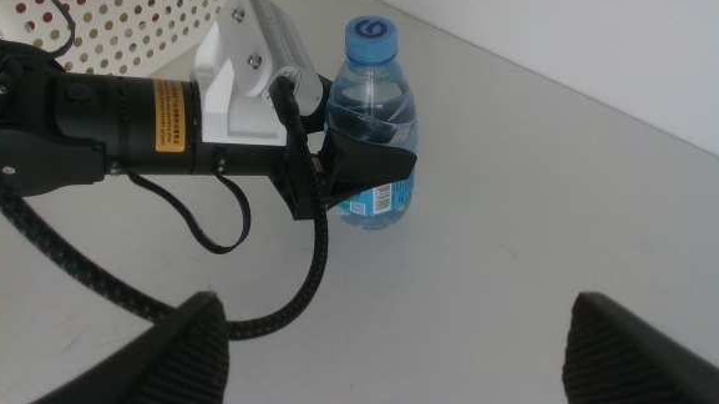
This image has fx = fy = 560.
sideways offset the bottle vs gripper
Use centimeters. left 0.5
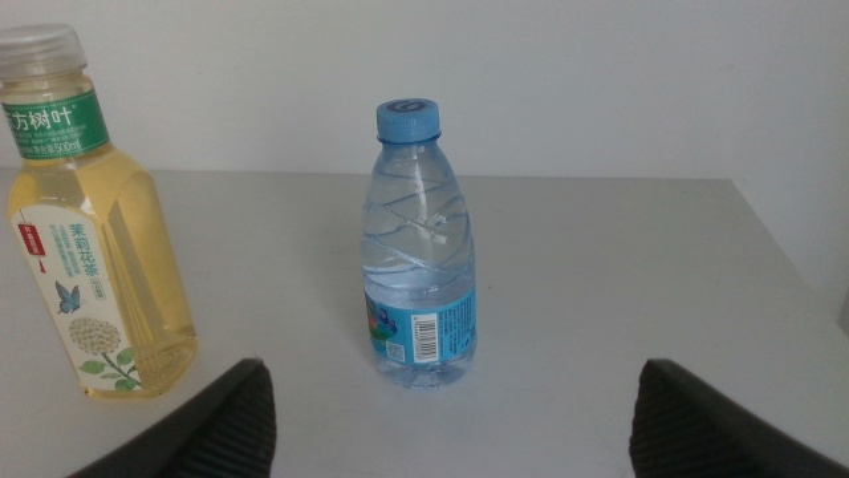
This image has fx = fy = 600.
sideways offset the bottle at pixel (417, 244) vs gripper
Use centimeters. left 1.0
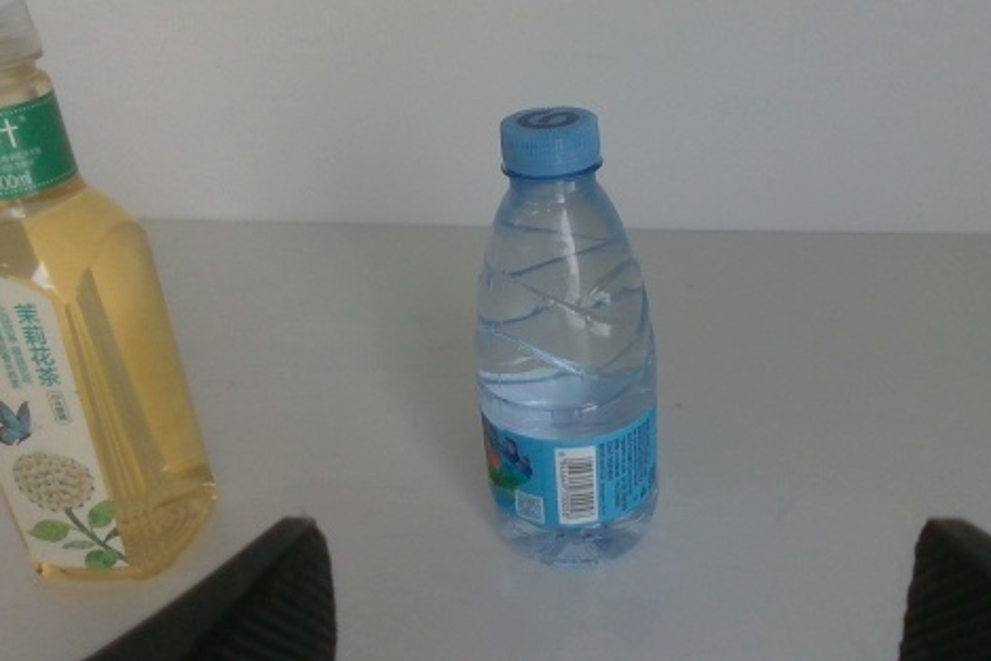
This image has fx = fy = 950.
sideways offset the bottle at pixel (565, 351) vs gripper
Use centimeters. left 0.9
